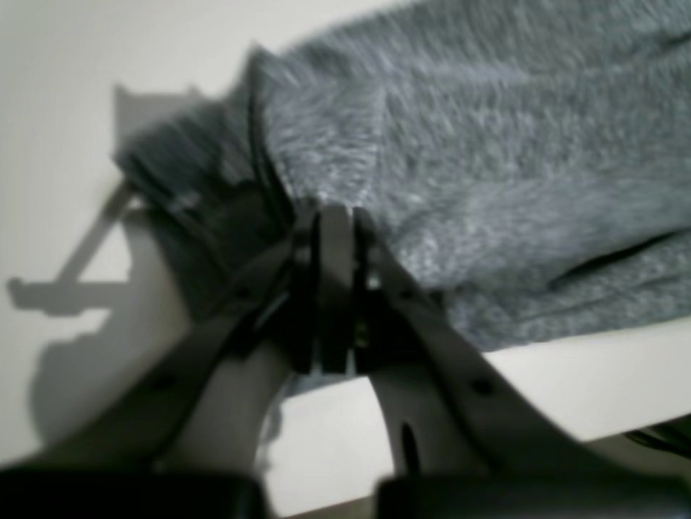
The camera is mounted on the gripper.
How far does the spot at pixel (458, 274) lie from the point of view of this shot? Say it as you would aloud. Seven inches.
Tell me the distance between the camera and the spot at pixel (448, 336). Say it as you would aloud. Three inches.
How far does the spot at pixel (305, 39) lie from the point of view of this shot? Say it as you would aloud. Seven inches.
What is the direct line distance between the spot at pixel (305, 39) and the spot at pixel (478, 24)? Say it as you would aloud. Three inches.
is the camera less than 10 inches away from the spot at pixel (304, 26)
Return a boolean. True
